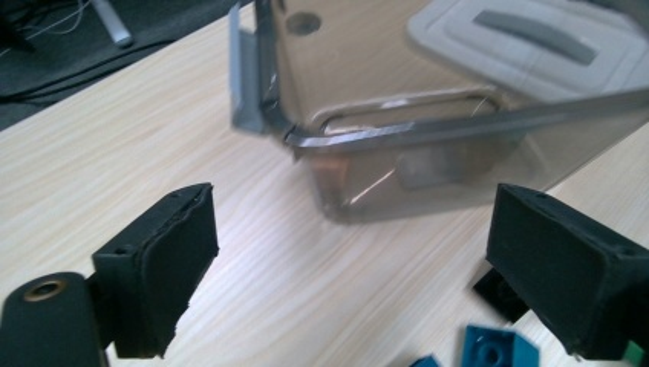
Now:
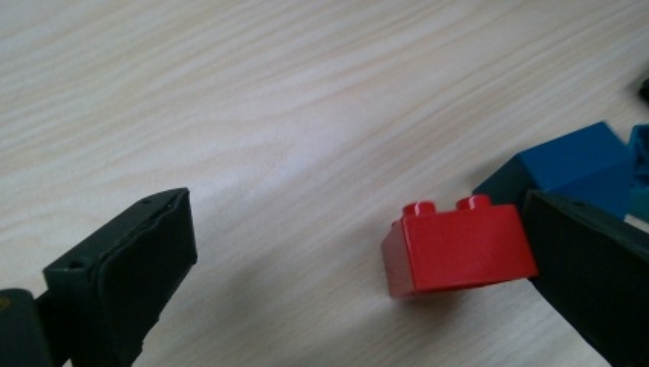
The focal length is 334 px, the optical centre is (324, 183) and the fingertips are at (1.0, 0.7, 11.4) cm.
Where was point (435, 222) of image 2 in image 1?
out of view
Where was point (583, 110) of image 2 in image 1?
[443, 310]
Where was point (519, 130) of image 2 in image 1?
[406, 334]
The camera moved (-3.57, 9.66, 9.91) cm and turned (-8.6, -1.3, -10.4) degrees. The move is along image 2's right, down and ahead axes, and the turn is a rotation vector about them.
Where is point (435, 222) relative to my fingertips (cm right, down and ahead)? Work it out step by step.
In image 1: out of view, so can't triangulate
Depth ~ 8.0 cm
Right of the camera = (x - centre x) * depth / focal length = (435 - 324) * 8.0 / 334 = 2.7 cm
Down from the camera = (y - centre y) * depth / focal length = (222 - 183) * 8.0 / 334 = 0.9 cm
Offset = (right, down, depth) - fingertips = (2.7, 0.9, 8.0) - (1.0, 0.7, 11.4) = (1.7, 0.2, -3.4) cm
Between the fingers? maybe
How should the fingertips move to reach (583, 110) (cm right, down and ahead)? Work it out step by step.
In image 1: (443, 310)
Lens distortion: small
Without the rotation = (443, 310) rotated by (8.6, 1.3, 10.4) degrees = (426, 275)
Disparity in y = 275 - 110 = 165 px
Pixels from centre = 275 - 183 = 92 px
Depth = (focal length * move down - pixels from centre * move ahead) / disparity = (334 * 9.66 - 92 * 9.91) / 165 = (3226.44 - 911.72) / 165 = 2314.72 / 165 = 14.0 cm
Right of the camera ~ 11.0 cm
Down from the camera ~ -3.1 cm
Offset = (right, down, depth) - fingertips = (11.0, -3.1, 14.0) - (1.0, 0.7, 11.4) = (10.0, -3.8, 2.6) cm
Between the fingers? no
